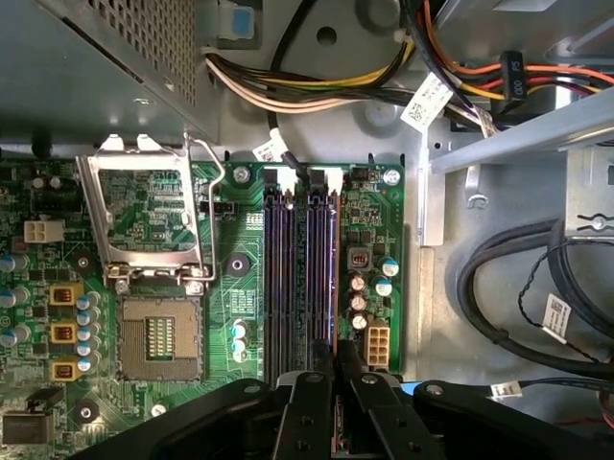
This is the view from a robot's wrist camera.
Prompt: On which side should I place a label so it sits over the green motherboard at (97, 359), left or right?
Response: left

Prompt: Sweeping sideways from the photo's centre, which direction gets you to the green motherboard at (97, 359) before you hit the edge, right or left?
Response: left

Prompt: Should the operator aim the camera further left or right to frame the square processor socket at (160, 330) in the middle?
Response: left

